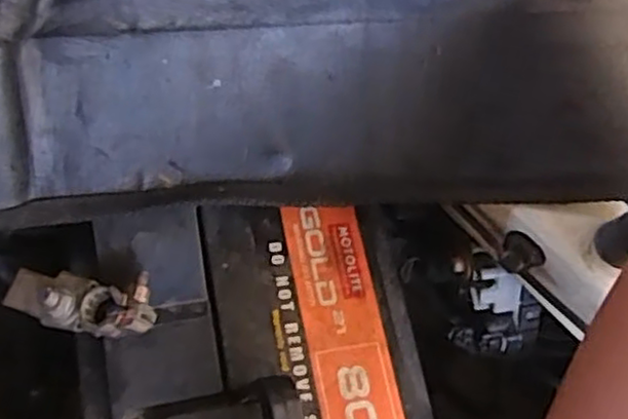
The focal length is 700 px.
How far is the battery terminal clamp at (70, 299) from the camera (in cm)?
33.1
